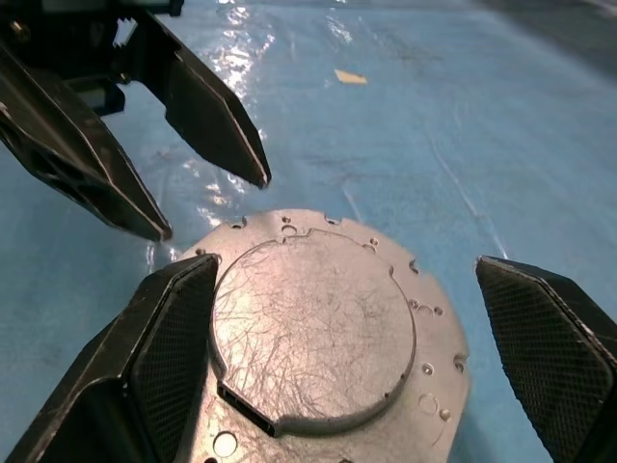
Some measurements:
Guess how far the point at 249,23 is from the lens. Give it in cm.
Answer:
41.3 cm
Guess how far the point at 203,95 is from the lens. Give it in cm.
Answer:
12.7 cm
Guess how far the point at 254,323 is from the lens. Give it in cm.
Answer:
9.2 cm
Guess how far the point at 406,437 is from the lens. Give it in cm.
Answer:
8.0 cm
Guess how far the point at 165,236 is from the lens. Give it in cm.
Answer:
10.3 cm
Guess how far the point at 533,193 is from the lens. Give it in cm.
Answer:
24.7 cm
